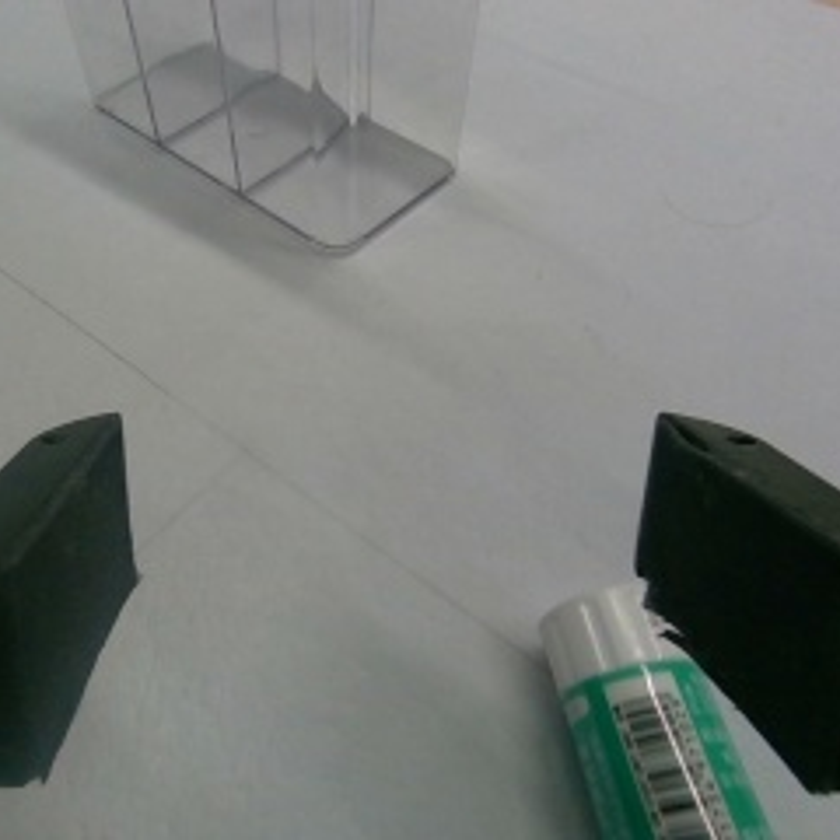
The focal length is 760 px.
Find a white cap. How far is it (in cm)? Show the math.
Location: (600, 631)
Opposite edges: (596, 592), (616, 666)
Apparent size = √((616 - 596)² + (666 - 592)²) = 77 px
Actual size ≈ 1.3 cm
Distance from the camera = focal length × actual size / apparent size = 760 × 1.3 / 77 = 12.8 cm
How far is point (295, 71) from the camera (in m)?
0.20
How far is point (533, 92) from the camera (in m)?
0.28
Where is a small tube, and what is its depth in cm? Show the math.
Location: (670, 792)
Opposite edges: (574, 751), (714, 705)
Apparent size = √((714 - 574)² + (751 - 705)²) = 147 px
Actual size ≈ 2.4 cm
Distance from the camera = focal length × actual size / apparent size = 760 × 2.4 / 147 = 12.4 cm
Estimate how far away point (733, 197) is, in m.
0.24
